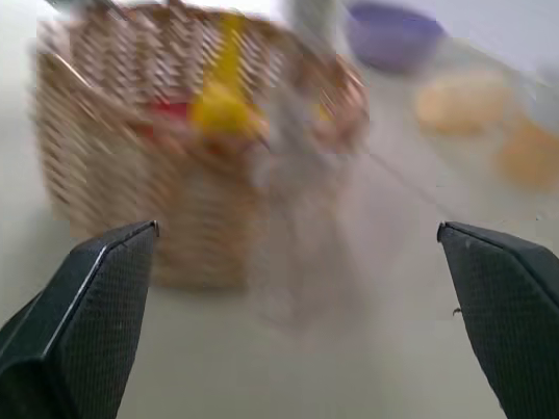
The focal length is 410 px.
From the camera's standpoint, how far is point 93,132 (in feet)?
0.575

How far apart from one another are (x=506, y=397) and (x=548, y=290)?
2.3 centimetres

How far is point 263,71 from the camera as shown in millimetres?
320

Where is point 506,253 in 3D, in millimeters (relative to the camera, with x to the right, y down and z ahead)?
(42, 8, 77)

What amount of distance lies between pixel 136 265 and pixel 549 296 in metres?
0.076

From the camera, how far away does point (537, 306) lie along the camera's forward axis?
0.068 meters

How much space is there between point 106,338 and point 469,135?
0.413 metres

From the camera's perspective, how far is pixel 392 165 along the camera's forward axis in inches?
13.92

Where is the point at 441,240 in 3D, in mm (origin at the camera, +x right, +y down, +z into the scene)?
(40, 8, 104)

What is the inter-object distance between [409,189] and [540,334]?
0.272 meters

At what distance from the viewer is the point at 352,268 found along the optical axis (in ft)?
0.837

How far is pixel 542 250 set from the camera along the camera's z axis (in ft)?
0.246

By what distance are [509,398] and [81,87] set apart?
0.176 m

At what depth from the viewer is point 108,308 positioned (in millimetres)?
71

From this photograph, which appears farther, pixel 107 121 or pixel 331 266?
pixel 331 266

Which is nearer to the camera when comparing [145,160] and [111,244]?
[111,244]

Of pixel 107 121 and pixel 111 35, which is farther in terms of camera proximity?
pixel 111 35

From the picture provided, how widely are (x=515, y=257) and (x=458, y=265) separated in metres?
0.021

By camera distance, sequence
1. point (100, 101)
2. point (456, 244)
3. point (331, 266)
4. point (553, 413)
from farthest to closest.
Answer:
point (331, 266) → point (100, 101) → point (456, 244) → point (553, 413)

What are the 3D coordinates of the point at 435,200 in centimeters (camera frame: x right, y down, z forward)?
(12.3, -0.8, 32.8)

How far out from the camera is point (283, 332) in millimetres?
216

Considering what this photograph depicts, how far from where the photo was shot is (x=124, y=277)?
0.259ft

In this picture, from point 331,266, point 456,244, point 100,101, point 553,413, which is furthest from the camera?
point 331,266
